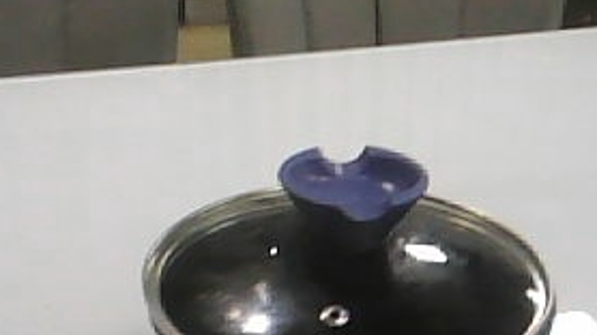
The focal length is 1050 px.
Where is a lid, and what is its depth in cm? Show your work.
Pixel: (338, 286)
Endpoints: (144, 273), (544, 273)
Apparent size = 544 - 144 = 400 px
Physical size ~ 16.8 cm
Depth = focal length * physical size / apparent size = 1050 * 16.8 / 400 = 44.1 cm
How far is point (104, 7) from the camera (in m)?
1.278
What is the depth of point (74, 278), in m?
0.600
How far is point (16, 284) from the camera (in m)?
0.593
